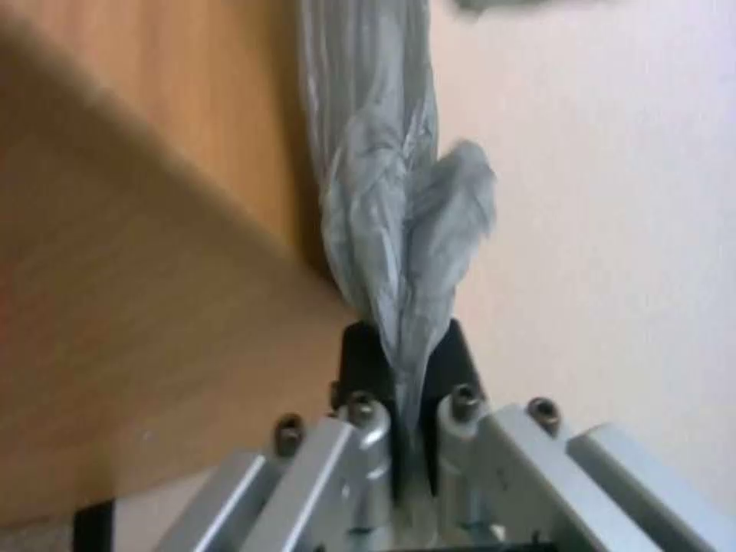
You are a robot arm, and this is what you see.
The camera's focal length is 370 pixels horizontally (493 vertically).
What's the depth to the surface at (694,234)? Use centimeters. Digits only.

27.9

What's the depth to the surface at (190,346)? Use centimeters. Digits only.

13.4

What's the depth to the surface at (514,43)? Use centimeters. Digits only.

36.3

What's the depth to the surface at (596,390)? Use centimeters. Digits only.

27.9

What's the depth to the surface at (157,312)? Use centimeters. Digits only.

11.0

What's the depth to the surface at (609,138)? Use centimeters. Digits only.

31.5

